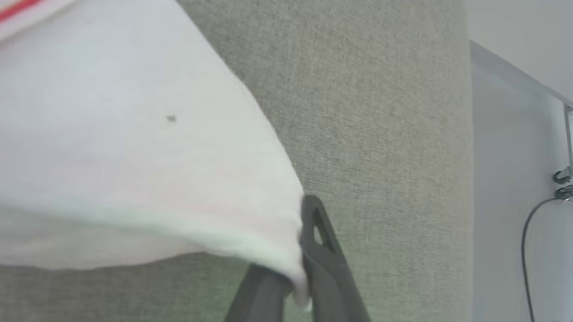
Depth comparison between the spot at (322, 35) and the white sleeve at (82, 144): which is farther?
spot at (322, 35)
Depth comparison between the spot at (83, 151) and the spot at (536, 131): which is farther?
spot at (536, 131)
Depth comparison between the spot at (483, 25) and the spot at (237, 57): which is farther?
spot at (483, 25)
